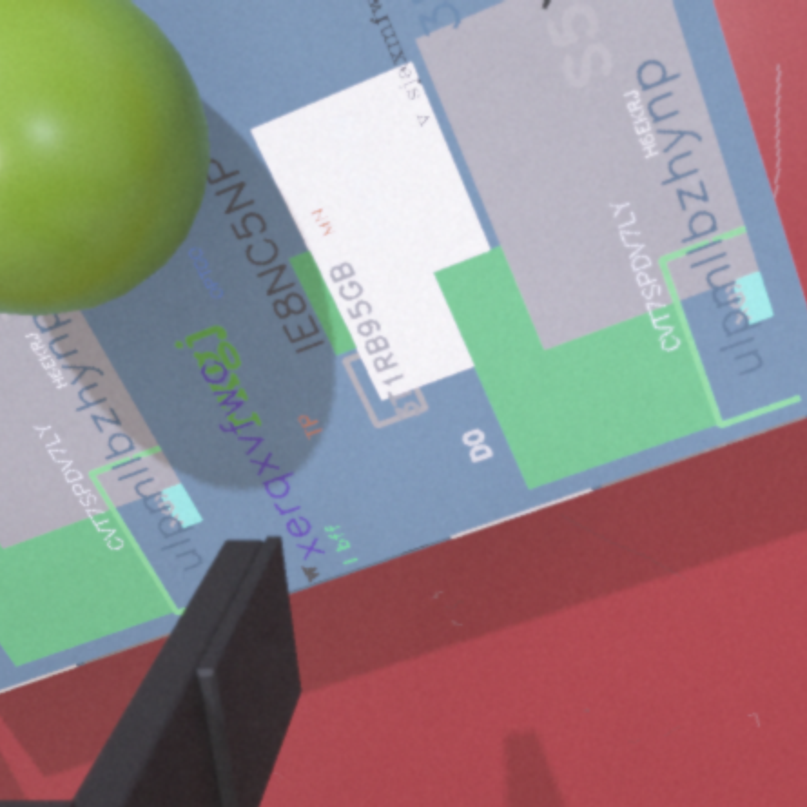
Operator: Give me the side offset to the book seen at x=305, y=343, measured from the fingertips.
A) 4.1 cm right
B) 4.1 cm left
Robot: B
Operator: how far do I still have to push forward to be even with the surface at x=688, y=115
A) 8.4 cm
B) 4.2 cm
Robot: B
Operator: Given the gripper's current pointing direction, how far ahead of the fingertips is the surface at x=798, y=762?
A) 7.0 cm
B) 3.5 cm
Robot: A
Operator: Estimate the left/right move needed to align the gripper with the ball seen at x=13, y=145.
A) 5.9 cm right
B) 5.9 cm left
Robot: B
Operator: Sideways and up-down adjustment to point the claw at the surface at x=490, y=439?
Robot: 1.3 cm left; 0.5 cm up
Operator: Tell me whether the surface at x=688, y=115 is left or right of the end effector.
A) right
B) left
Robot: A
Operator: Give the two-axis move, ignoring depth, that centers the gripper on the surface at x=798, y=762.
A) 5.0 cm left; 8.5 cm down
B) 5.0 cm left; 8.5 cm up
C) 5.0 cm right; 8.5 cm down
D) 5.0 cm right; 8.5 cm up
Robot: C
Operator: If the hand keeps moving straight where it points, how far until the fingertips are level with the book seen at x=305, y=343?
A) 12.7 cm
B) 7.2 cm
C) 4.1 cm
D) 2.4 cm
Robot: C
